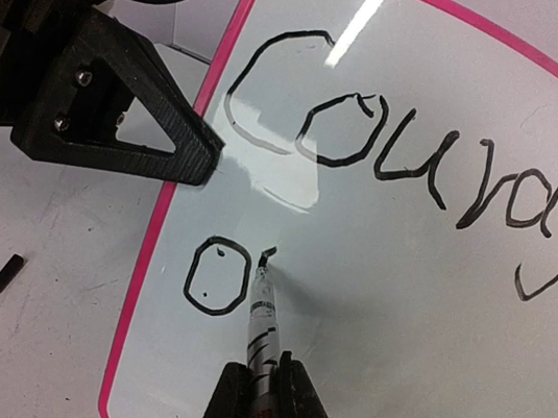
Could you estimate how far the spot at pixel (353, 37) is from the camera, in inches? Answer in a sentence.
The depth of the spot at pixel (353, 37) is 5.0 inches.

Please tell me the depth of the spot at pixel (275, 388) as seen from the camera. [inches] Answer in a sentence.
The estimated depth of the spot at pixel (275, 388) from the camera is 3.1 inches.

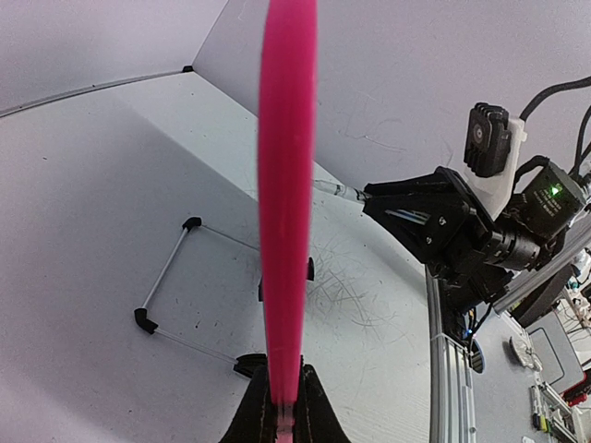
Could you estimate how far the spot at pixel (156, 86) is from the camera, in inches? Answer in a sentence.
The depth of the spot at pixel (156, 86) is 21.3 inches.

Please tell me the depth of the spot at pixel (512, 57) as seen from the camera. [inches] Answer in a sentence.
The estimated depth of the spot at pixel (512, 57) from the camera is 18.9 inches.

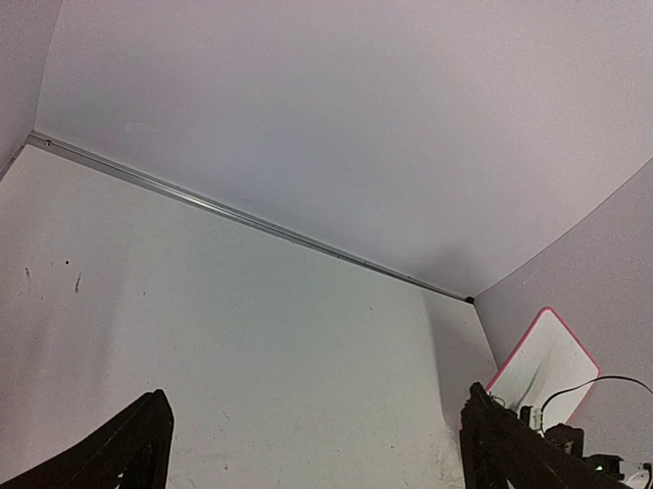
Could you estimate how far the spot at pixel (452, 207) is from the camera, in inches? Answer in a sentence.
The depth of the spot at pixel (452, 207) is 26.4 inches.

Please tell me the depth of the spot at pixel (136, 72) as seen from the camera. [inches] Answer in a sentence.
The estimated depth of the spot at pixel (136, 72) from the camera is 15.4 inches.

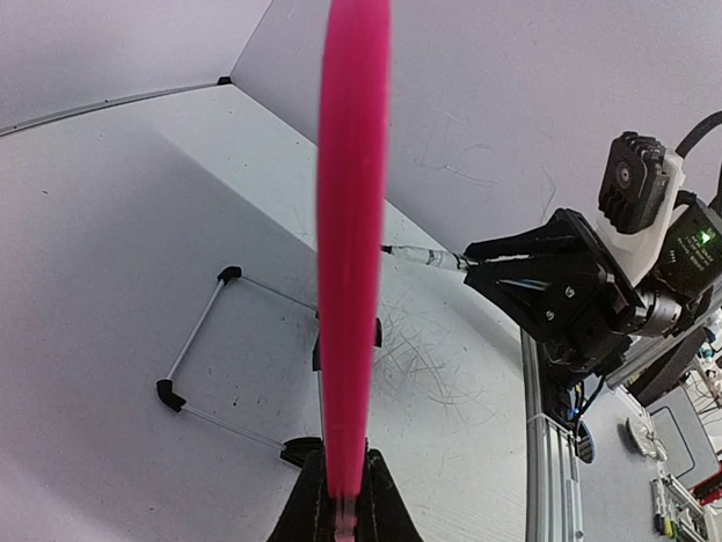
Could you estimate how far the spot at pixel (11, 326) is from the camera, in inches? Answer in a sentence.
The depth of the spot at pixel (11, 326) is 7.7 inches.

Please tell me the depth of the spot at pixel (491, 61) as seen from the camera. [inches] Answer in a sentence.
The estimated depth of the spot at pixel (491, 61) from the camera is 22.3 inches.

